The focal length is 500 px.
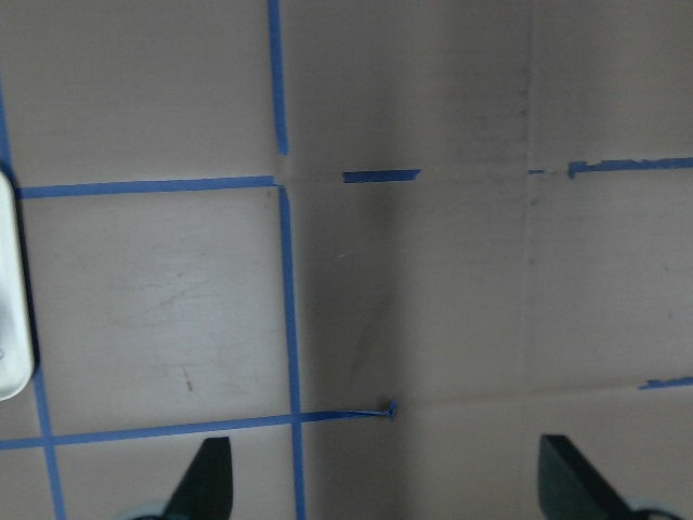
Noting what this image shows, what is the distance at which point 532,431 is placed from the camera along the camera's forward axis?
0.546 metres

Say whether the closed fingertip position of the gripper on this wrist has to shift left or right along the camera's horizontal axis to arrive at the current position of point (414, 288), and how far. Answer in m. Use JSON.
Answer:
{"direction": "right", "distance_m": 0.051}

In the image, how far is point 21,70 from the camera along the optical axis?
0.425 meters

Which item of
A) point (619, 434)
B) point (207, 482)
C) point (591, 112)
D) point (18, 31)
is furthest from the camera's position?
point (619, 434)

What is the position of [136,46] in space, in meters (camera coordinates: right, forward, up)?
(-0.185, 0.432, 0.184)

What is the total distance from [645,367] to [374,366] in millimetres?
303

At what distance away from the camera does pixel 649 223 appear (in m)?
0.517

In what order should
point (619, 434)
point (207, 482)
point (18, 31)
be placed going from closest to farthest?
1. point (207, 482)
2. point (18, 31)
3. point (619, 434)

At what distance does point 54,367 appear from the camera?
18.65 inches

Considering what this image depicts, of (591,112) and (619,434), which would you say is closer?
(591,112)

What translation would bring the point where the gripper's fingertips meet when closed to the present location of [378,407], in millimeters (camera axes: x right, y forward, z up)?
(17, 359, -96)

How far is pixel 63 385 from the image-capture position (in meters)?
0.478

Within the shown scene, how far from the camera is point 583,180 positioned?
50.0cm

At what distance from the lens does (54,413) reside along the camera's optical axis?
48.2cm

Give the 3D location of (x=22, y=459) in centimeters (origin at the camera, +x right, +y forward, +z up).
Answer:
(-32.1, 48.6, -19.6)

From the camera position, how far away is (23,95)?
1.406 feet

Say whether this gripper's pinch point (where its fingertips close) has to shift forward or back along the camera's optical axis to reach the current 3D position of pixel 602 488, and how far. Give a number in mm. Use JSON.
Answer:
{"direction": "back", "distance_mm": 45}

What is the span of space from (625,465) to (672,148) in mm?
352

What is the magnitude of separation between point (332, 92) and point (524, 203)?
21.6 cm

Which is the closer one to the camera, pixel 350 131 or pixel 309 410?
pixel 350 131

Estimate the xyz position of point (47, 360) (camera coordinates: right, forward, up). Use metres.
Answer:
(-0.287, 0.472, -0.095)

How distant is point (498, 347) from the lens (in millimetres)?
522

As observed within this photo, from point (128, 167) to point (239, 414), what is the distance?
26.0 cm

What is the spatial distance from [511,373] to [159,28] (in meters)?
0.473

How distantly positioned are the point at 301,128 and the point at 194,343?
0.230m

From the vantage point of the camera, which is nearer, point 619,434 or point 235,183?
point 235,183

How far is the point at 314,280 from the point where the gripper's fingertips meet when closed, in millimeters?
332
